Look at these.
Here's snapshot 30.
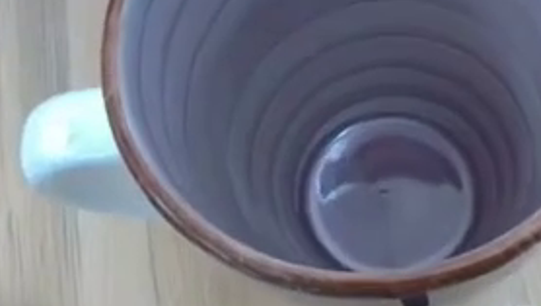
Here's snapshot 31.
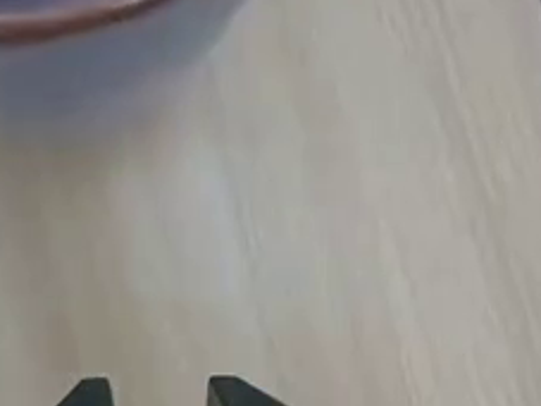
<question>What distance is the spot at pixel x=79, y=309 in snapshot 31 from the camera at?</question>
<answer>185 mm</answer>
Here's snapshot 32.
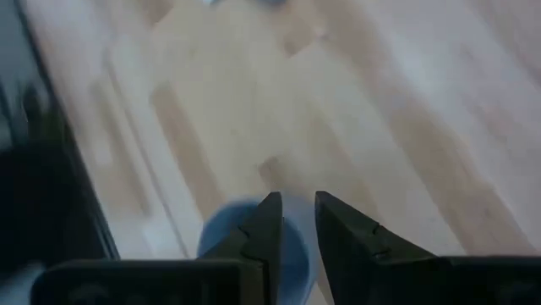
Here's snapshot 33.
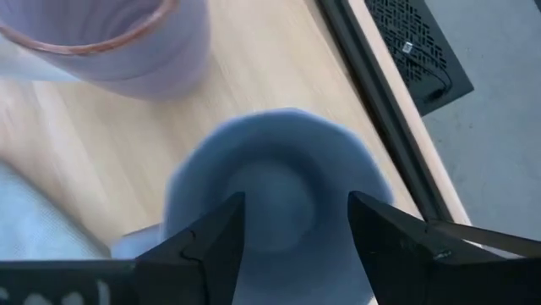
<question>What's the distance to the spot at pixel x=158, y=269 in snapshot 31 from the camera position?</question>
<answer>191 mm</answer>
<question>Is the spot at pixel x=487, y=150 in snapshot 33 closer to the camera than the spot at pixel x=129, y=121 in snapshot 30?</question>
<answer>nope</answer>
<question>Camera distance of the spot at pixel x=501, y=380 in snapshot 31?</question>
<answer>206 mm</answer>
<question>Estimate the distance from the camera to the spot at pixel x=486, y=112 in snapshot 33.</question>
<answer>1203 mm</answer>
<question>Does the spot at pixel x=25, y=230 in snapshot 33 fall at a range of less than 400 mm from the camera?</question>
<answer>yep</answer>
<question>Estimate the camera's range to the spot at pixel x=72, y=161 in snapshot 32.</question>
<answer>405 mm</answer>
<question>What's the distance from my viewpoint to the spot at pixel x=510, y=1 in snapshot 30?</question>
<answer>111 mm</answer>
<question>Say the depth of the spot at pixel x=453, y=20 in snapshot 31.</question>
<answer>217 mm</answer>
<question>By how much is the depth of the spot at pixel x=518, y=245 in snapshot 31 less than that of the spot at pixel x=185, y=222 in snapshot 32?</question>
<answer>110 mm</answer>
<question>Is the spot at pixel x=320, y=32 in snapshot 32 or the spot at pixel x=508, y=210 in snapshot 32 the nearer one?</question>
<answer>the spot at pixel x=508, y=210 in snapshot 32</answer>
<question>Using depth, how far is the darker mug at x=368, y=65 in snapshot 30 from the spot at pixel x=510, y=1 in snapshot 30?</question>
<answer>41 mm</answer>
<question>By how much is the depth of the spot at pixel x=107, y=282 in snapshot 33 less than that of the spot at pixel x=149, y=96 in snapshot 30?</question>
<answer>69 mm</answer>
